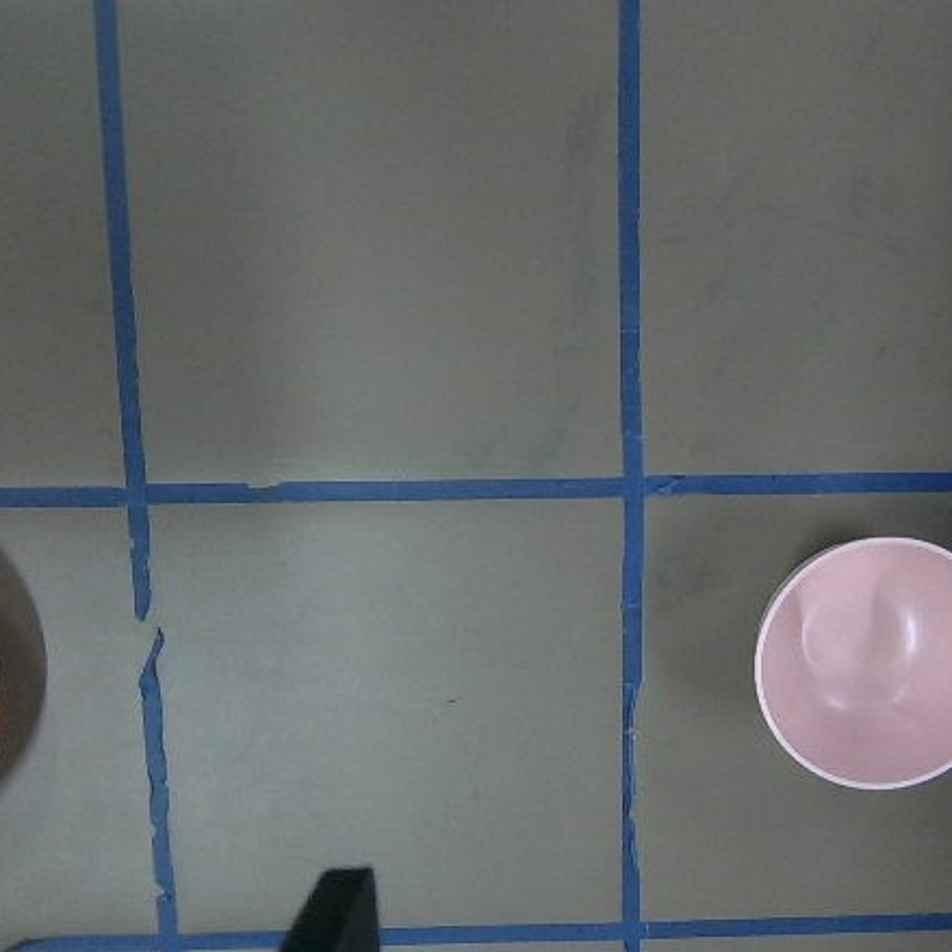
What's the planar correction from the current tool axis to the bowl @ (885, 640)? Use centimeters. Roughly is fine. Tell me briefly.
Go 13 centimetres to the right and 4 centimetres down.
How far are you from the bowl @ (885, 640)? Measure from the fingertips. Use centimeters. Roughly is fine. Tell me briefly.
approx 38 centimetres
